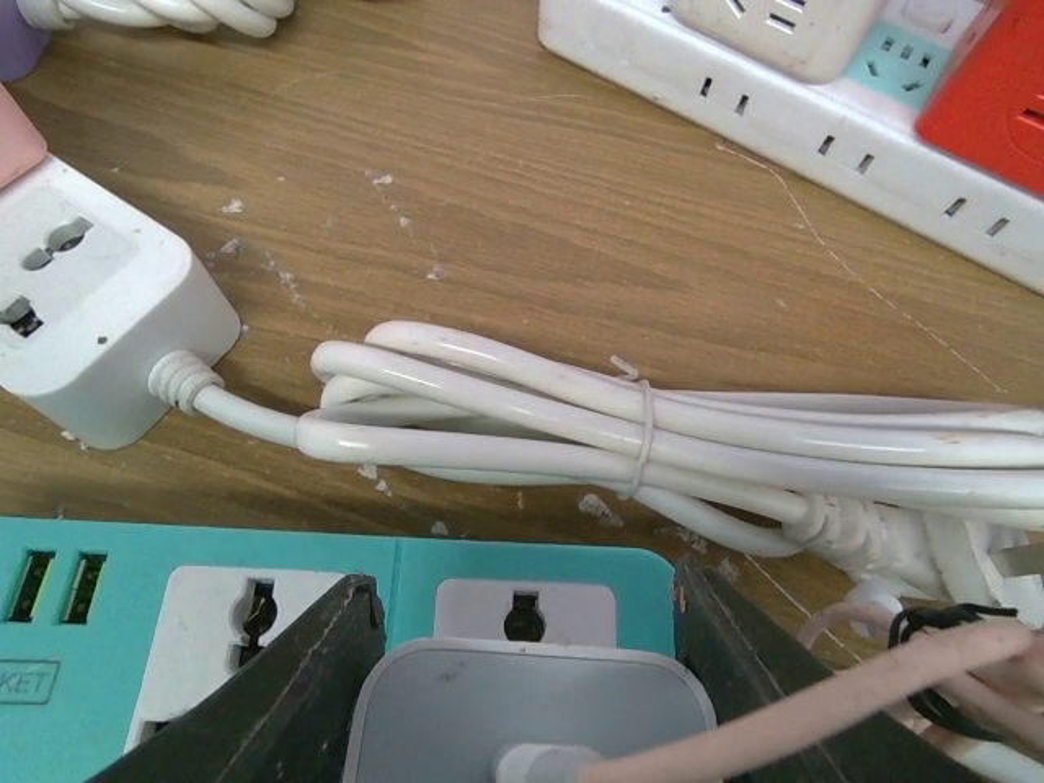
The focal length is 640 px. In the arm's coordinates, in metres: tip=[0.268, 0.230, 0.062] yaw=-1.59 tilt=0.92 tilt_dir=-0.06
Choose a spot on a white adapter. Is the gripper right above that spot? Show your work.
White adapter: pixel (106, 292)
Spot straight below the gripper: (520, 631)
Error right in the picture ≈ -0.093 m
Error up in the picture ≈ 0.071 m
Picture right, in the arm's axes = (cos(yaw), sin(yaw)) = (cos(-1.59), sin(-1.59)) = (-0.019, -1.000)
Picture up, in the arm's axes = (-sin(yaw), cos(yaw)) = (1.000, -0.019)
Move = error right × picture right + error up × picture up = -0.093 × (-0.019, -1.000) + 0.071 × (1.000, -0.019) = (0.073, 0.092) m
Target = tip + move = (0.268, 0.230) + (0.073, 0.092) = (0.341, 0.322) m
Distance to move = √(0.073² + 0.092²) = 0.117 m
Lined up (within 0.02 m)? 0.117 ≥ 0.02, so no
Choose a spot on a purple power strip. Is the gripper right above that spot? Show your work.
Purple power strip: pixel (26, 39)
Spot straight below the gripper: (520, 631)
Error right in the picture ≈ -0.162 m
Error up in the picture ≈ 0.184 m
Picture right, in the arm's axes = (cos(yaw), sin(yaw)) = (cos(-1.59), sin(-1.59)) = (-0.019, -1.000)
Picture up, in the arm's axes = (-sin(yaw), cos(yaw)) = (1.000, -0.019)
Move = error right × picture right + error up × picture up = -0.162 × (-0.019, -1.000) + 0.184 × (1.000, -0.019) = (0.187, 0.159) m
Target = tip + move = (0.268, 0.230) + (0.187, 0.159) = (0.455, 0.389) m
Distance to move = √(0.187² + 0.159²) = 0.245 m
Lined up (within 0.02 m)? 0.245 ≥ 0.02, so no
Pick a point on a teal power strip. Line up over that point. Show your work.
Teal power strip: pixel (70, 676)
Spot straight below the gripper: (520, 631)
Error right in the picture ≈ -0.078 m
Error up in the picture ≈ -0.007 m
Picture right, in the arm's axes = (cos(yaw), sin(yaw)) = (cos(-1.59), sin(-1.59)) = (-0.019, -1.000)
Picture up, in the arm's axes = (-sin(yaw), cos(yaw)) = (1.000, -0.019)
Move = error right × picture right + error up × picture up = -0.078 × (-0.019, -1.000) + (-0.007) × (1.000, -0.019) = (-0.006, 0.078) m
Target = tip + move = (0.268, 0.230) + (-0.006, 0.078) = (0.262, 0.308) m
Distance to move = √((-0.006)² + 0.078²) = 0.078 m
Lined up to begin with (within 0.02 m)? 0.078 ≥ 0.02, so no
